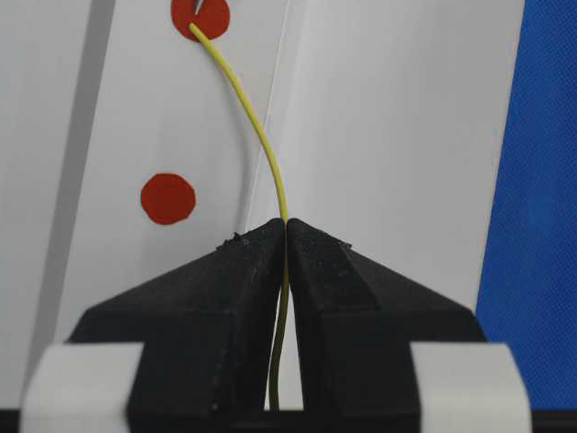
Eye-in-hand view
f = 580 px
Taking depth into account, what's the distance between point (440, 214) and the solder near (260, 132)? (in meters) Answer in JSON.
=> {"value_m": 0.077}
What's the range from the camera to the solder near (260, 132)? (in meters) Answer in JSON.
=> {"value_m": 0.173}
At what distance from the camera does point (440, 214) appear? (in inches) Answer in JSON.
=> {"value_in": 8.3}
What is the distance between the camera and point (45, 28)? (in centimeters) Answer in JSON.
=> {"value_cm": 20.0}
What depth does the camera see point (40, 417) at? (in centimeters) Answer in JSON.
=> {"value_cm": 6.1}
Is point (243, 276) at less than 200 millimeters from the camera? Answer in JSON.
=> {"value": true}
